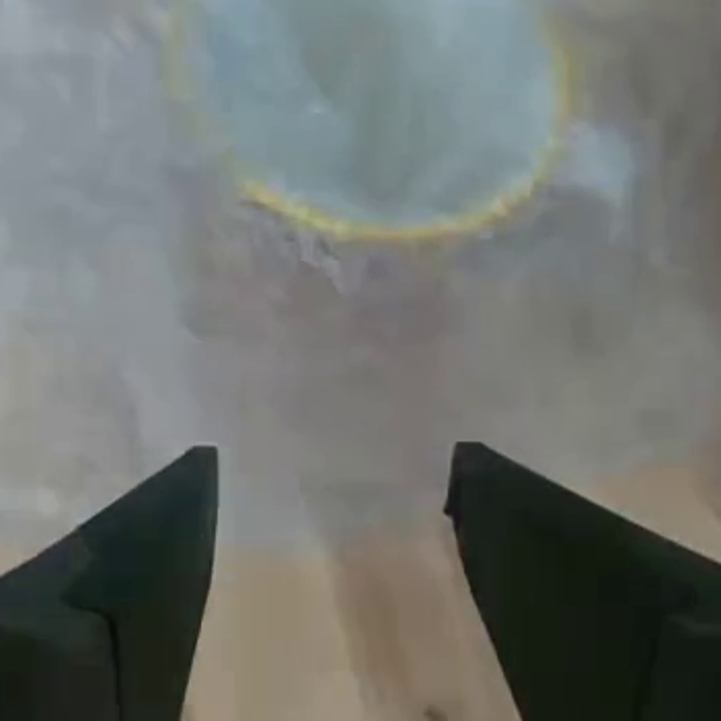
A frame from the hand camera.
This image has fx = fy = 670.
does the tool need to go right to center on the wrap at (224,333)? No
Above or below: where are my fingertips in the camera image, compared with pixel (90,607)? Above
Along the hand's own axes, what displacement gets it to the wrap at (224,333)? 0.026 m left, 0.022 m down, 0.132 m forward
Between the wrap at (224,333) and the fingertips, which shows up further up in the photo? The wrap at (224,333)
